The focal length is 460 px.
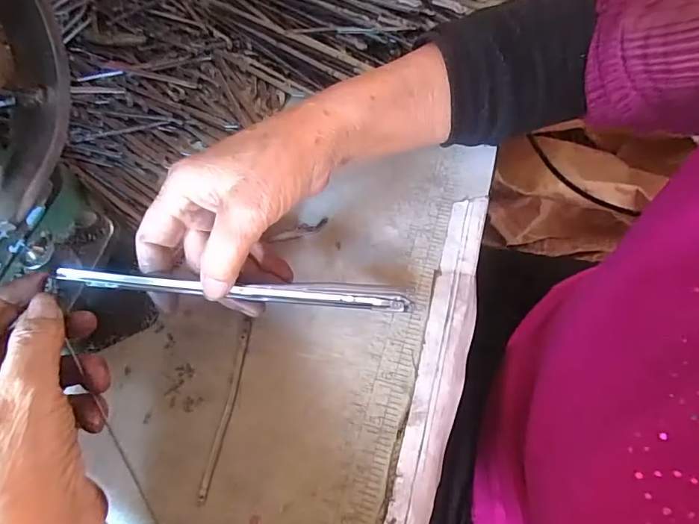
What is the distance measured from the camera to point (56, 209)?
30.0cm

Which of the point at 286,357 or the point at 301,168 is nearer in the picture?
the point at 301,168

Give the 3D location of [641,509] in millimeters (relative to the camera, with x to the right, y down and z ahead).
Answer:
(119, 101, 190)

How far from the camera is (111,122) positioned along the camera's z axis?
1.138 ft

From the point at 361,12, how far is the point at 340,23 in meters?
0.02

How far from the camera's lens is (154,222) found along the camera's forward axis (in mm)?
243

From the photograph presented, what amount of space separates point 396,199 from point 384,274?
5.6 cm

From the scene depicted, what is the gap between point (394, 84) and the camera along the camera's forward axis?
26.0 centimetres

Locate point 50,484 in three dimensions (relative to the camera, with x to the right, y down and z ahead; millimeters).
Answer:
(-107, 80, 166)

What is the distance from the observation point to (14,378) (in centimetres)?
18.1

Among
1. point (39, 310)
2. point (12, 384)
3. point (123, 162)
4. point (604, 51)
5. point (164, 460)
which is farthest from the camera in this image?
point (123, 162)

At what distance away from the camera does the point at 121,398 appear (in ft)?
0.88

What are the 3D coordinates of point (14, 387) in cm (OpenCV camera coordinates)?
(-12.9, 4.8, 17.9)

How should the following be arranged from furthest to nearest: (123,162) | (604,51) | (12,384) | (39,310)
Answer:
(123,162) → (604,51) → (39,310) → (12,384)

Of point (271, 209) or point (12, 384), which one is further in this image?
point (271, 209)

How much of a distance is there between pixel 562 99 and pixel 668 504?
0.24 m

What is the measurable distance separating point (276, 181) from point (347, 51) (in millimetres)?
178

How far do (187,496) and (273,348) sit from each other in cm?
8.6

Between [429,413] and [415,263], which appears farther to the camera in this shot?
[415,263]

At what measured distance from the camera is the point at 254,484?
0.24 m

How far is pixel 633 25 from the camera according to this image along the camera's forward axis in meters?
0.26

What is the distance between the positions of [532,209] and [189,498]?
47.3 cm

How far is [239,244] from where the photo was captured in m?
0.23
